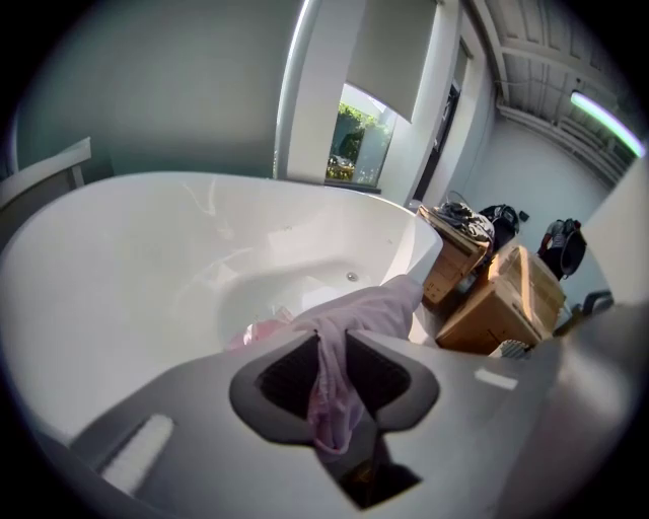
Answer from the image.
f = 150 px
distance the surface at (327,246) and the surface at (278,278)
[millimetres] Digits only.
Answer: 320
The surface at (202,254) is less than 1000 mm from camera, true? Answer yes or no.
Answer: Yes
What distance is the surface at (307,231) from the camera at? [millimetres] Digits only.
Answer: 762
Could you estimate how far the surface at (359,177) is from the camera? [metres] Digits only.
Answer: 1.254
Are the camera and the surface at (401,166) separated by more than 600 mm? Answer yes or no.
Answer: Yes
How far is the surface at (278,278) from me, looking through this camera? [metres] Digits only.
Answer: 0.734
